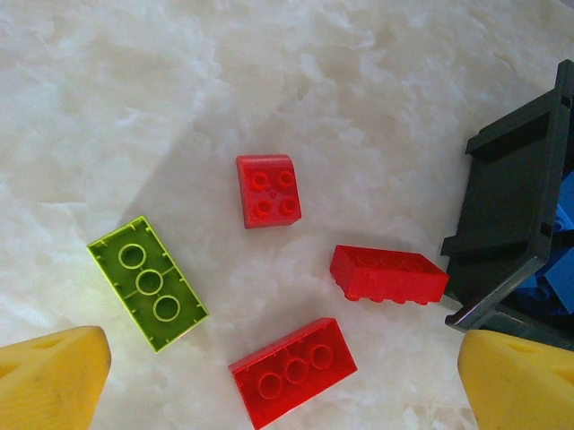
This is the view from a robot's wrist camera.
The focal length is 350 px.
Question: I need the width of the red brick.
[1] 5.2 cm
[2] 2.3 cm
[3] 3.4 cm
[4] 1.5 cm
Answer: 3

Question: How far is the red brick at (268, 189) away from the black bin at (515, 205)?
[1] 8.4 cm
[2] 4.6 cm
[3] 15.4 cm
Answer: 3

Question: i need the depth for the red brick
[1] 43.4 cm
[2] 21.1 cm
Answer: 2

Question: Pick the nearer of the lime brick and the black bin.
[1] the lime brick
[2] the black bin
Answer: 1

